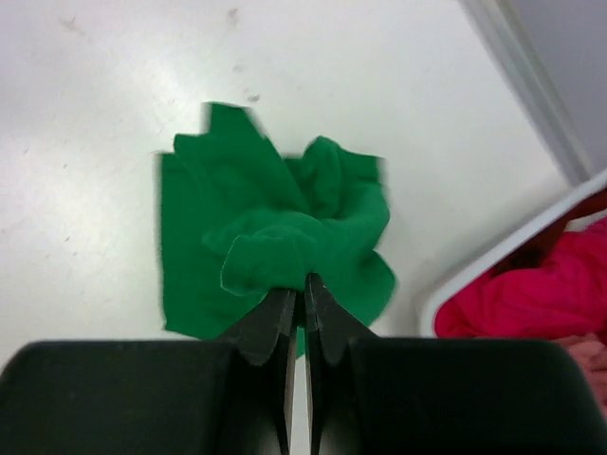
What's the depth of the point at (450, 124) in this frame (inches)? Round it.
~19 inches
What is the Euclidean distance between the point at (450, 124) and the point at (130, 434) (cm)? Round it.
~51 centimeters
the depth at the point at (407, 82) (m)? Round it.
~0.46 meters
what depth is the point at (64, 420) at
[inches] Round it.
~1 inch
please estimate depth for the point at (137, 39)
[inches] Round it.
~16 inches
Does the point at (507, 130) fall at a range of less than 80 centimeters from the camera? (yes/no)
Yes
